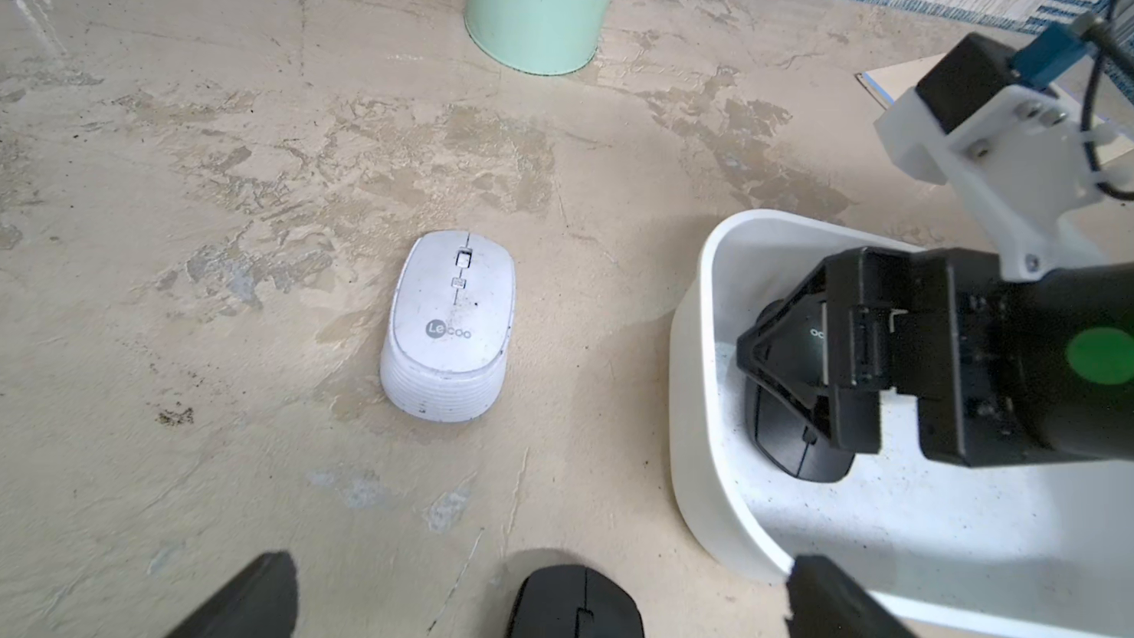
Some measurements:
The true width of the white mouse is 0.053m.
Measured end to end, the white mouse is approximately 0.092m.
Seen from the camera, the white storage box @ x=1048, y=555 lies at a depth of 0.266m.
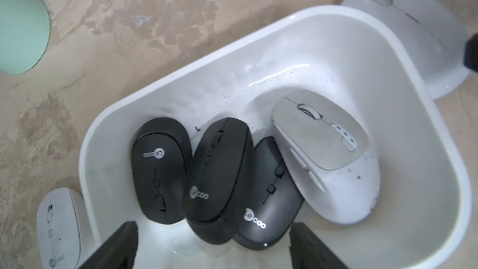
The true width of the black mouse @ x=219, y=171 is 0.052m.
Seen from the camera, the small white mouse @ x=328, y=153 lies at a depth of 0.137m.
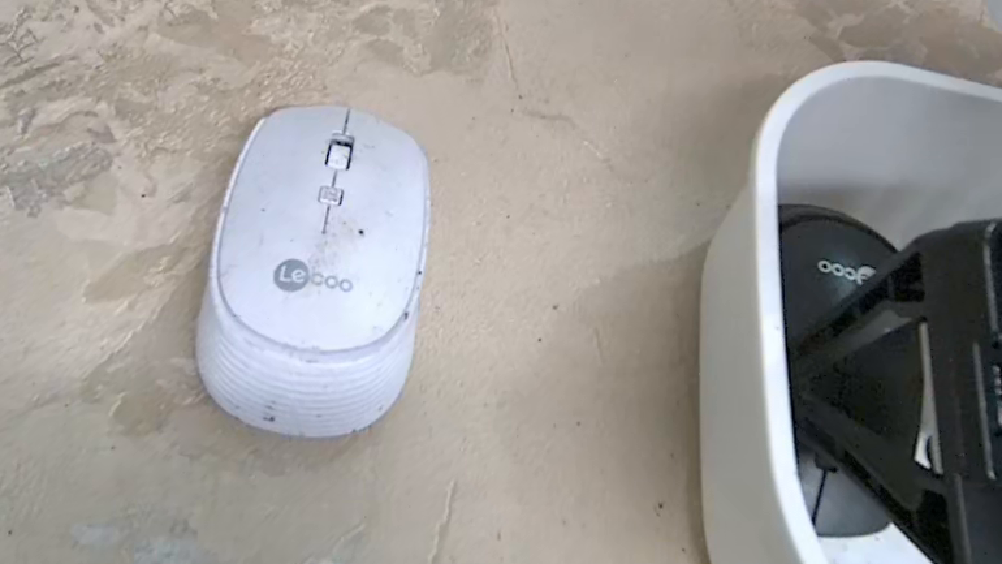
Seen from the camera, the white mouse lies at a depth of 0.225m.
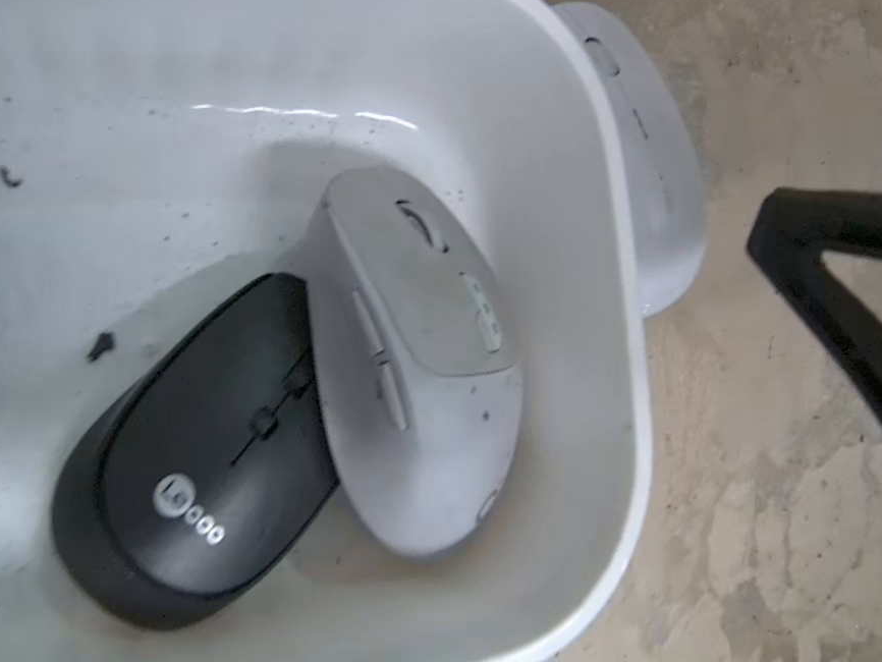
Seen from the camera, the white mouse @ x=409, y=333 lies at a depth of 0.170m.
